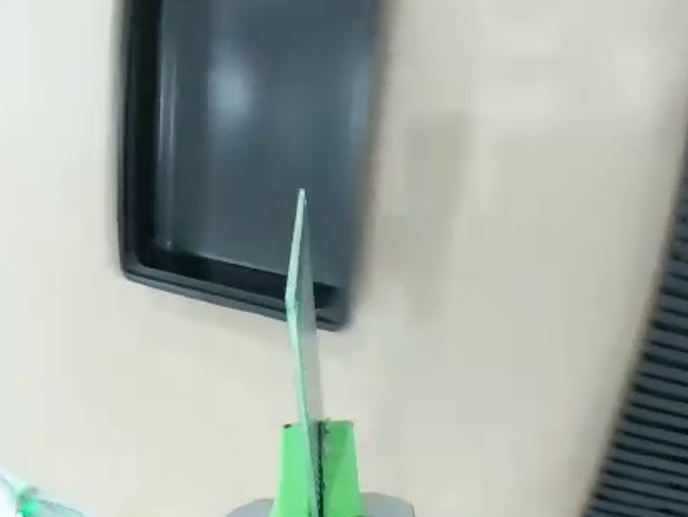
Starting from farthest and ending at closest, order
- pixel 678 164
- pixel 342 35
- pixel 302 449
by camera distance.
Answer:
pixel 342 35 > pixel 678 164 > pixel 302 449

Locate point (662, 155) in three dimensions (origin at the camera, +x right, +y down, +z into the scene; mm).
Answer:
(139, -47, 238)

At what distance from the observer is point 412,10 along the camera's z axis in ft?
0.849

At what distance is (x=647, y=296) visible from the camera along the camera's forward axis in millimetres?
256

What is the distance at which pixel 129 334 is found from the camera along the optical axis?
37.1 centimetres

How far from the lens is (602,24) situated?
232 mm

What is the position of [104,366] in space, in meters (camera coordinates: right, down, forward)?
(-0.165, 0.072, 0.388)

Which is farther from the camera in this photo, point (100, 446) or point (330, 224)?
point (100, 446)

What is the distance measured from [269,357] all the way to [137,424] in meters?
0.130

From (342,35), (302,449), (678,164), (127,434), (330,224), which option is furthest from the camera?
(127,434)

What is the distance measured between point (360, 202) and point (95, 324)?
210 mm

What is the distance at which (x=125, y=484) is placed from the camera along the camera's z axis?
41.9cm

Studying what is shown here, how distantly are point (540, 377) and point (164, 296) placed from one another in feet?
0.720

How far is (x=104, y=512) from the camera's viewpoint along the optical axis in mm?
443

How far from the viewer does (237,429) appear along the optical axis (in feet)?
1.184

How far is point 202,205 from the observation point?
321mm

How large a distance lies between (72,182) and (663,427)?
36.1 centimetres

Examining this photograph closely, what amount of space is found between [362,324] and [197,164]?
0.402 ft

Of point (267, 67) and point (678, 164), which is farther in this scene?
point (267, 67)

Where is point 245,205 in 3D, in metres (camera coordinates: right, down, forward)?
(-0.051, -0.028, 0.312)

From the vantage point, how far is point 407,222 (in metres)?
0.287

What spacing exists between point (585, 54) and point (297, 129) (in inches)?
5.50

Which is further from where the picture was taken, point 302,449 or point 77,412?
point 77,412
